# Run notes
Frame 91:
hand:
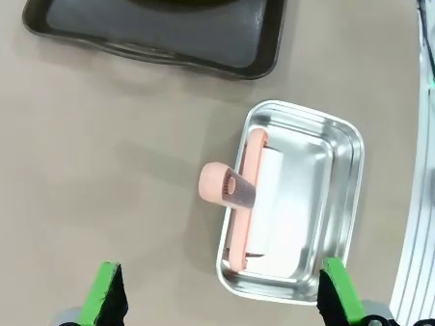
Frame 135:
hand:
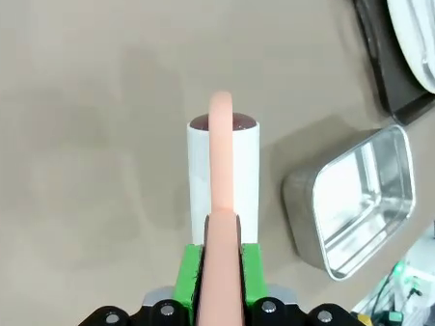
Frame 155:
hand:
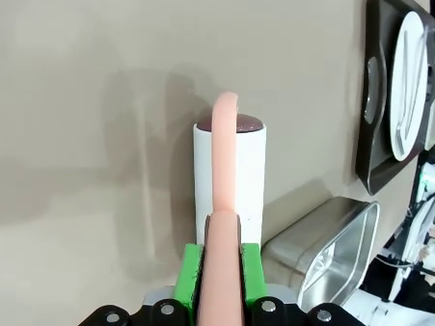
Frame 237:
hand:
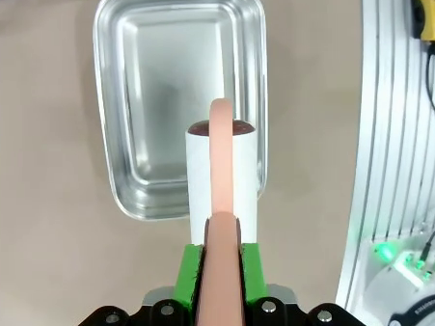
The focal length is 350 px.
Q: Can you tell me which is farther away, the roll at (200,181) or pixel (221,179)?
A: roll at (200,181)
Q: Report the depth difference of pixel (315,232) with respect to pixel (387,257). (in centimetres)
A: -19.9
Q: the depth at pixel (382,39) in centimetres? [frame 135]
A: 45.2
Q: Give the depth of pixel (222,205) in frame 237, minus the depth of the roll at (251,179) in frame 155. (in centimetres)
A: -3.2
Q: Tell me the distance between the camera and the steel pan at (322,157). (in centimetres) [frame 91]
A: 38.4
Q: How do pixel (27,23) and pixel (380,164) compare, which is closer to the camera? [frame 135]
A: pixel (27,23)
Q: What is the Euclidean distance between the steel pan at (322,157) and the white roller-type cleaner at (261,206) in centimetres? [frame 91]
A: 11.1
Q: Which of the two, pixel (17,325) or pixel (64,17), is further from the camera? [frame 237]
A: pixel (17,325)
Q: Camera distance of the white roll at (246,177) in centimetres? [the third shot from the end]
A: 19.7
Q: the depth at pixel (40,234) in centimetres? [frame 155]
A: 15.8
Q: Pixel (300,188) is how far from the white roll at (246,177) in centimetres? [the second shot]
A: 14.4
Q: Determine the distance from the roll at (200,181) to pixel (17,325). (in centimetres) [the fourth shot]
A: 35.5
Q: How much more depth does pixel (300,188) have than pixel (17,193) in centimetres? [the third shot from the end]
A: 9.8
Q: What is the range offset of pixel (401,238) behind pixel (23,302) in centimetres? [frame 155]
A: 161.8
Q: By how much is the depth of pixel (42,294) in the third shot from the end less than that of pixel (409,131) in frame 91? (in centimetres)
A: 17.5
